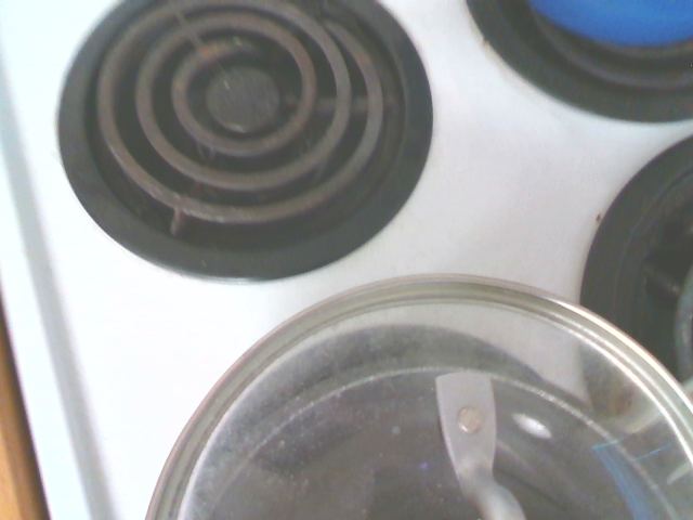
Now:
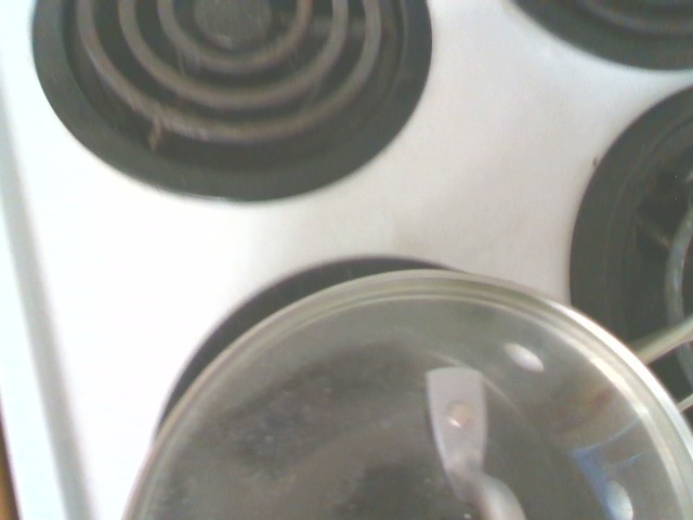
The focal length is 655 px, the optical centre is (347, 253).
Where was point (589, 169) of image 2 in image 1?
[593, 224]
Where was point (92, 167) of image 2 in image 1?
[118, 255]
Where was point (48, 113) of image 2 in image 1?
[75, 206]
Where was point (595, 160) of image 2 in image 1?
[598, 215]
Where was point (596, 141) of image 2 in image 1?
[598, 196]
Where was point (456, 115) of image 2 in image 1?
[460, 180]
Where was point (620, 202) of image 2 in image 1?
[626, 256]
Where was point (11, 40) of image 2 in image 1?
[38, 140]
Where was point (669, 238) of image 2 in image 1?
[679, 287]
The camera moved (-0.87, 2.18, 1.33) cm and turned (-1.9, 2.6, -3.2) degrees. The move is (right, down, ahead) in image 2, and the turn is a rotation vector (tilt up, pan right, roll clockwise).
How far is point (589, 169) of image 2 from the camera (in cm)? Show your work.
Same point in image 1: (593, 224)
Lens distortion: small
Without the rotation = (593, 224) rotated by (1.9, -2.6, 3.2) degrees = (562, 216)
Parallax in y = 216 - 169 = 47 px
Pixels from centre = 216 - 253 = -37 px
Depth = (focal length × move down - pixels from centre × move ahead) / parallax = (655 × 2.18 - (-37) × 1.33) / 47 = (1427.9 - (-49.21)) / 47 = 1477.11 / 47 = 31.4 cm
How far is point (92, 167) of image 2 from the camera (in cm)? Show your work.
Same point in image 1: (118, 255)
Lens distortion: small
Without the rotation = (118, 255) rotated by (1.9, -2.6, 3.2) degrees = (85, 219)
Parallax in y = 219 - 167 = 52 px
Pixels from centre = 219 - 253 = -34 px
Depth = (focal length × move down - pixels from centre × move ahead) / parallax = (655 × 2.18 - (-34) × 1.33) / 52 = (1427.9 - (-45.22)) / 52 = 1473.12 / 52 = 28.3 cm
